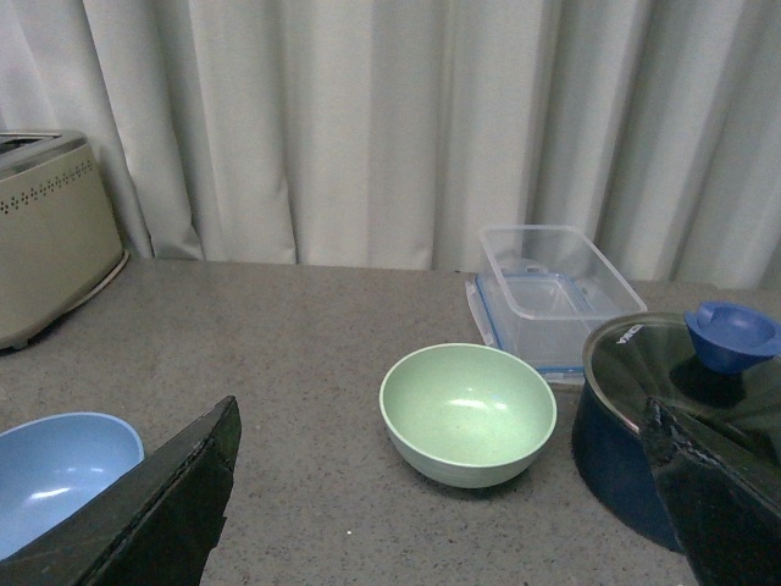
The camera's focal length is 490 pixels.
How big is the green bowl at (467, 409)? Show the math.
True size ≈ 13.0 cm
Opposite edges: (383, 415), (555, 415)
Size in pixels = 555 − 383 = 172 px
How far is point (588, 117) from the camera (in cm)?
57.8
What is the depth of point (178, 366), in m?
0.506
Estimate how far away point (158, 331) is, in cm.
56.4
